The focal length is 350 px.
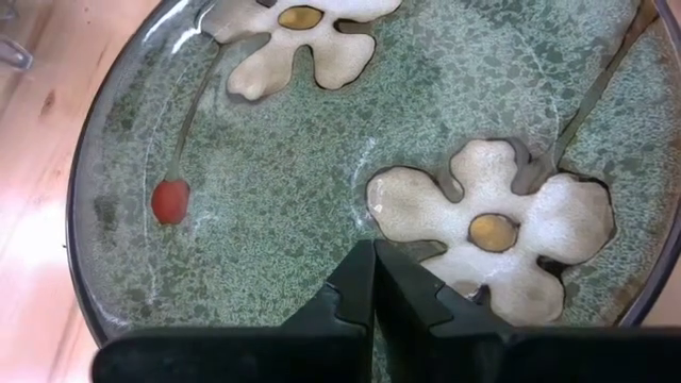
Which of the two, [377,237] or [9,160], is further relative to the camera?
[9,160]

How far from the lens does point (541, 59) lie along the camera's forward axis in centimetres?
11.2

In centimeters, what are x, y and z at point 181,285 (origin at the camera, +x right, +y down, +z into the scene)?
(-5.8, 3.3, 12.3)

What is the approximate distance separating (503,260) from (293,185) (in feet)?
0.246

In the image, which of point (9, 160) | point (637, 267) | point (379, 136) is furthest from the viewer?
point (9, 160)

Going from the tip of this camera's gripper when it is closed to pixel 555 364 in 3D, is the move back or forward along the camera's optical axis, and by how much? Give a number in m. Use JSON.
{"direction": "back", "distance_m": 0.074}

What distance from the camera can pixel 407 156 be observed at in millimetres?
121

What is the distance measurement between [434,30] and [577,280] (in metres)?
0.095

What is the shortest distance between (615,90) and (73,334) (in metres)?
0.205

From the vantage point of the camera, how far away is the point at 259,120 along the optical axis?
13.7 cm

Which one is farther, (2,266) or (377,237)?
(2,266)

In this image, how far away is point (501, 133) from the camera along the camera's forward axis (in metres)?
0.114

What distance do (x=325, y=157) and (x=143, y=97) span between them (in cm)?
8.3

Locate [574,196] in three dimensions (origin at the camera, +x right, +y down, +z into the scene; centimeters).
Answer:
(7.1, 0.0, 10.5)

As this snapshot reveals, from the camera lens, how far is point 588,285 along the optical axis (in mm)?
97

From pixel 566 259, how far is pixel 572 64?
61 millimetres

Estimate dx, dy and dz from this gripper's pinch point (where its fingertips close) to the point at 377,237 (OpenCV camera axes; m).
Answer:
(0.001, -0.005, 0.007)

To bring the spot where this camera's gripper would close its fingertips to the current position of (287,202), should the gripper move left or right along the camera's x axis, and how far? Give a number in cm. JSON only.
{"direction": "left", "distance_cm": 3.0}

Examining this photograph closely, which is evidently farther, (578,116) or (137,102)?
(137,102)

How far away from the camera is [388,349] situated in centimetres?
8.7

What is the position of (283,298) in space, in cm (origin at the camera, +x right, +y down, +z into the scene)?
(-2.0, 3.5, 11.5)

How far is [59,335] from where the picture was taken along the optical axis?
13.2 centimetres

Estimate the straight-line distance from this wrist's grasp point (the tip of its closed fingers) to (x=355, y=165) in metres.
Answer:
0.033

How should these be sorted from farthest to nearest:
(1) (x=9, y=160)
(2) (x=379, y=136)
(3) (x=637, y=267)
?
(1) (x=9, y=160), (2) (x=379, y=136), (3) (x=637, y=267)

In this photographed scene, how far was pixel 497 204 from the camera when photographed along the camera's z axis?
11.1 cm

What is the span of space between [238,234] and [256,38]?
0.083 meters

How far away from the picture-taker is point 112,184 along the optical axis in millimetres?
135
